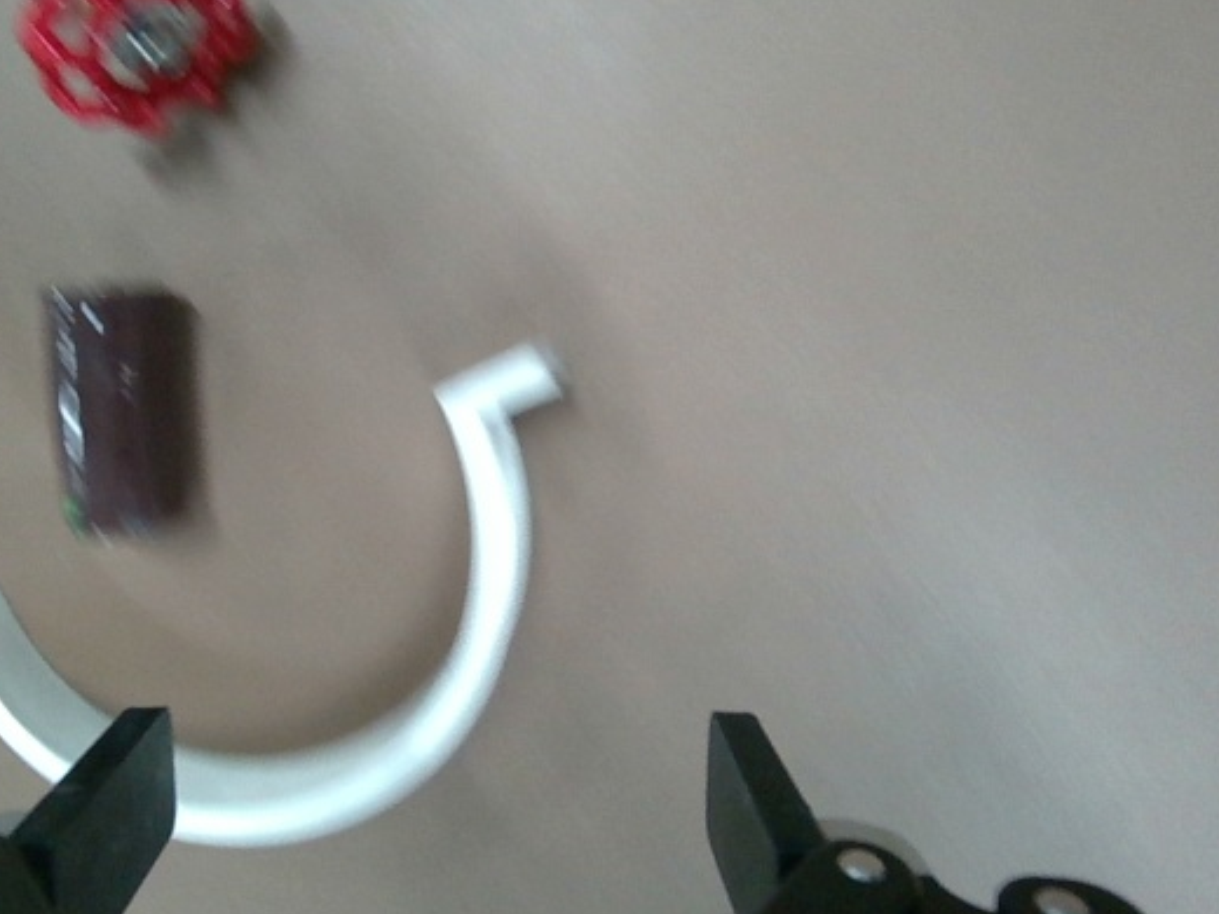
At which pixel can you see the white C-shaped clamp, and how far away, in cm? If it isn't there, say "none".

486,551, 21.3 cm

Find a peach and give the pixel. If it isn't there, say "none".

none

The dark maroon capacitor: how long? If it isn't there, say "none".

~6.1 cm

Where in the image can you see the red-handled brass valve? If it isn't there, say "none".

127,22

